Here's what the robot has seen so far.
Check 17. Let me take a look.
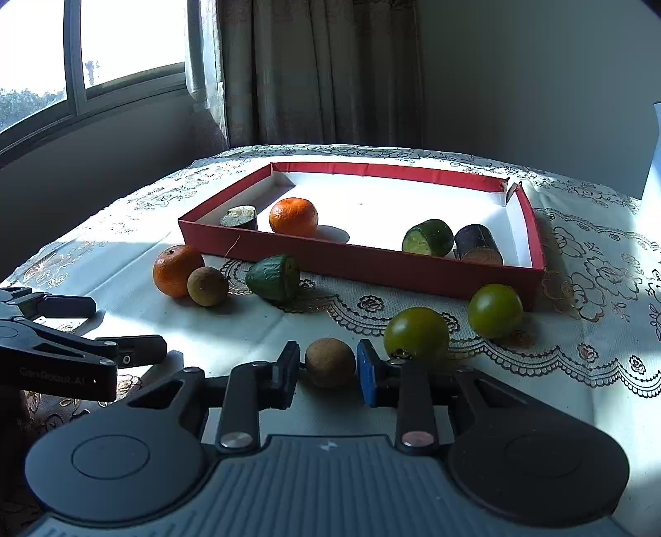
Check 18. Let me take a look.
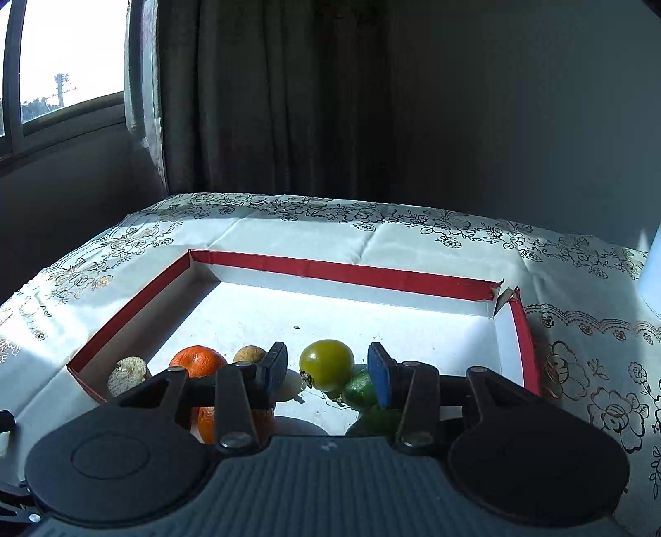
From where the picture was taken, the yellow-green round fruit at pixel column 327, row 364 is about nineteen centimetres away.
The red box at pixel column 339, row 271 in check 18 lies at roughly twenty-eight centimetres from the camera.
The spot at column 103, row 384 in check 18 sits nineteen centimetres from the camera.
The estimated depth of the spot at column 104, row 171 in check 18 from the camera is sixty-five centimetres.
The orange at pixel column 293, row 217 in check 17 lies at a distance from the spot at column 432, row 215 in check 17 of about fifteen centimetres.
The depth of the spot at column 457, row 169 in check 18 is one hundred two centimetres.
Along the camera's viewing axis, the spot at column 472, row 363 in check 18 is twenty-one centimetres out.
